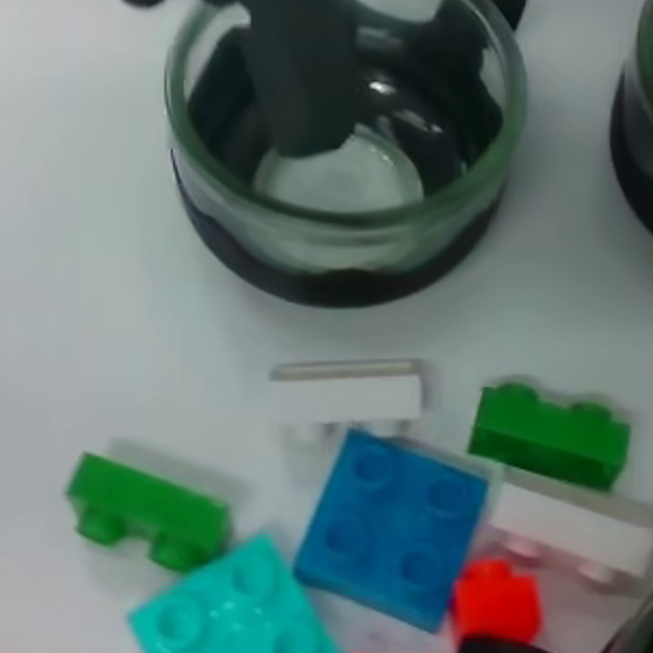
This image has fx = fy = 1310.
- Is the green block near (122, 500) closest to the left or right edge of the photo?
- left
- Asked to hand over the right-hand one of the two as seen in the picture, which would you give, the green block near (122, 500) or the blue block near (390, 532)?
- the blue block
